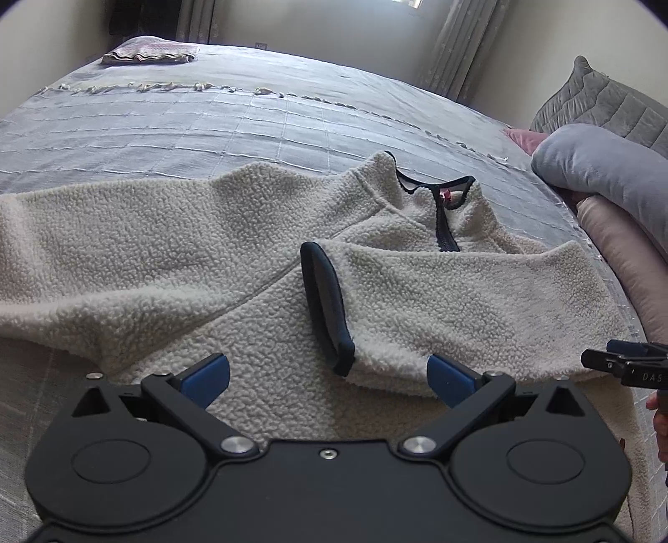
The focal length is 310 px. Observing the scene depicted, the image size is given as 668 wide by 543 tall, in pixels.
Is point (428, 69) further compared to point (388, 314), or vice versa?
point (428, 69)

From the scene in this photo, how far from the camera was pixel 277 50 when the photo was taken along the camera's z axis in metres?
1.72

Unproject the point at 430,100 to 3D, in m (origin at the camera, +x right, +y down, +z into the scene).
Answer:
(0.398, -0.697, 1.000)

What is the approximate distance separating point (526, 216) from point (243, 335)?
0.59 meters

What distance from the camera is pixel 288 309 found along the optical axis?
0.22m

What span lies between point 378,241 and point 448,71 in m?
2.25

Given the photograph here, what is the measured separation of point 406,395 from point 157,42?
4.567ft

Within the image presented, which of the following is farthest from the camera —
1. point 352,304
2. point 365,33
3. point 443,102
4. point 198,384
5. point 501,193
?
point 365,33

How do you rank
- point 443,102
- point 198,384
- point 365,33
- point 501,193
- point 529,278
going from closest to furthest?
point 198,384 → point 529,278 → point 501,193 → point 443,102 → point 365,33

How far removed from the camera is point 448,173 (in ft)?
1.69

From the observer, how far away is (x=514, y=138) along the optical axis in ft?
3.45

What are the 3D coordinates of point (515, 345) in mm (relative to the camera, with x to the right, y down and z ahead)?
(163, 55, 229)

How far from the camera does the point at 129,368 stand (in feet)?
0.50

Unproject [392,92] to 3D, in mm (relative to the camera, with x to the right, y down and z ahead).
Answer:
(219, -637, 887)

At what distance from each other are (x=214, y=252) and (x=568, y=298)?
0.41m

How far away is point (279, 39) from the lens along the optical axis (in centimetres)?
164.6

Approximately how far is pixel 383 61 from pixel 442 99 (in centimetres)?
103.3

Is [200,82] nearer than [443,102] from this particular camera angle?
Yes

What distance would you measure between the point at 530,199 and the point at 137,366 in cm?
78.2

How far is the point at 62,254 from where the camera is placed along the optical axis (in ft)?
0.61

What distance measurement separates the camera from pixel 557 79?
3.769ft

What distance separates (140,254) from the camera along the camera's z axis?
0.21m

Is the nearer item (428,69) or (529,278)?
(529,278)
